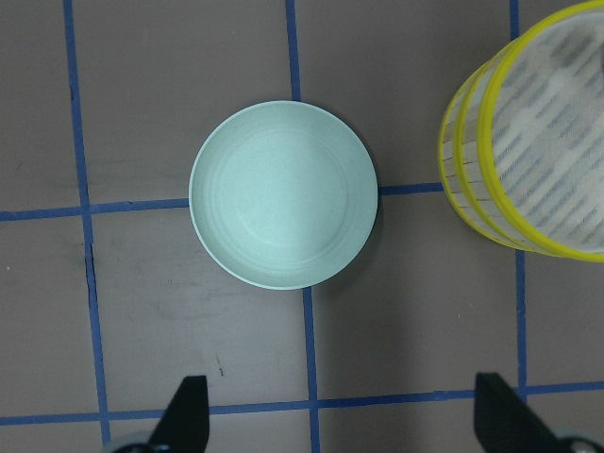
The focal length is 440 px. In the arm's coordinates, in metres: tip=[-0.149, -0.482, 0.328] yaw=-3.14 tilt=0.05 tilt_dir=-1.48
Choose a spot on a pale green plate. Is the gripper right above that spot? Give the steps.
Pale green plate: at (284, 186)
Going straight down, the gripper lands at: (317, 264)
Gap right in the picture ≈ -0.036 m
Gap up in the picture ≈ 0.086 m
Picture right, in the arm's axes = (cos(yaw), sin(yaw)) = (cos(-3.14), sin(-3.14)) = (-1.000, -0.002)
Picture up, in the arm's axes = (-sin(yaw), cos(yaw)) = (0.002, -1.000)
Move = gap right * picture right + gap up * picture up = -0.036 * (-1.000, -0.002) + 0.086 * (0.002, -1.000) = (0.036, -0.086) m
Goal = tip + move = (-0.149, -0.482) + (0.036, -0.086) = (-0.113, -0.568) m
Length of the move = sqrt(0.036^2 + (-0.086)^2) = 0.093 m
Lined up (within 0.02 m)? 0.093 >= 0.02, so no
